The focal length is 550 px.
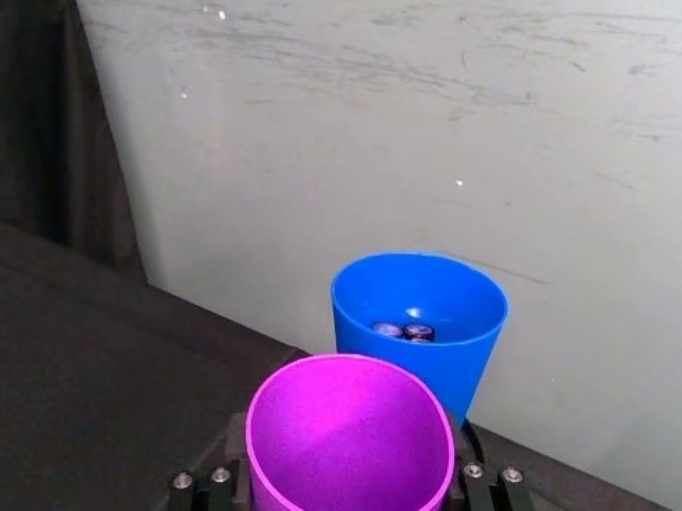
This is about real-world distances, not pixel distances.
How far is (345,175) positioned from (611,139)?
291 millimetres

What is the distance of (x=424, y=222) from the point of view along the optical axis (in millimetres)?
644

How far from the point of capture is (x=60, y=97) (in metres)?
0.754

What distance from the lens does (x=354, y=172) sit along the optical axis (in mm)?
662

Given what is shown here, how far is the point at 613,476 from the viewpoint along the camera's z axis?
26.51 inches

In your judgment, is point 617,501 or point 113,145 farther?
point 113,145

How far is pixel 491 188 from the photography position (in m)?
0.579

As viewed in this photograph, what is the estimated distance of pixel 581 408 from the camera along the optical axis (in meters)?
0.652

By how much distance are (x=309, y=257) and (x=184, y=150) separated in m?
0.251

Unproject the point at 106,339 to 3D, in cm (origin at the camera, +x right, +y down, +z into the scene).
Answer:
(-19.2, 6.9, 43.4)

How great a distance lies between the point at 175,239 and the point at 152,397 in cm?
57.6

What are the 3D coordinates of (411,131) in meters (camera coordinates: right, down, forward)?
(0.075, -0.134, 0.595)

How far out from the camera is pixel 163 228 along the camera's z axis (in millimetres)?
930

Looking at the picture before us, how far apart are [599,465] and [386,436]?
627 mm

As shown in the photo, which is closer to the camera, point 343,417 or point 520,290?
point 343,417

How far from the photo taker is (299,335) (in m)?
0.869

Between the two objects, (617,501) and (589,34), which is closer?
(617,501)

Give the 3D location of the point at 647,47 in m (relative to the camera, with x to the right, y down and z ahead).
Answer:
(0.244, -0.166, 0.451)

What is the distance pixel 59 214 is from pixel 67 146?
106 millimetres

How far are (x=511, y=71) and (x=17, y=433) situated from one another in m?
0.500

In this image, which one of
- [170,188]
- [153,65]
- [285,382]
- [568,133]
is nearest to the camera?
[285,382]

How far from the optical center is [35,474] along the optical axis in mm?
328

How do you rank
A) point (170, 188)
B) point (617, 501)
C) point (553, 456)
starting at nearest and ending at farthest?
point (617, 501), point (553, 456), point (170, 188)
